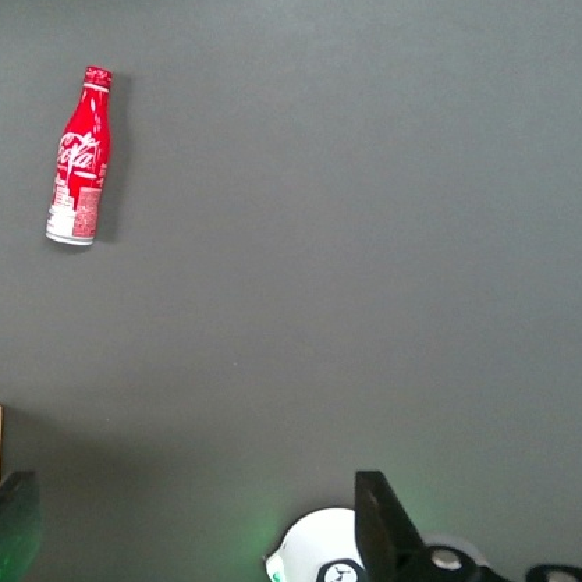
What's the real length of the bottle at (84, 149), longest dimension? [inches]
It's 7.3 in long.
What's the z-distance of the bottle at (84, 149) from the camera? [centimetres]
Around 55.5 cm.
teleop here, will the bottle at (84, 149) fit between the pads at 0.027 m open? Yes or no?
No.
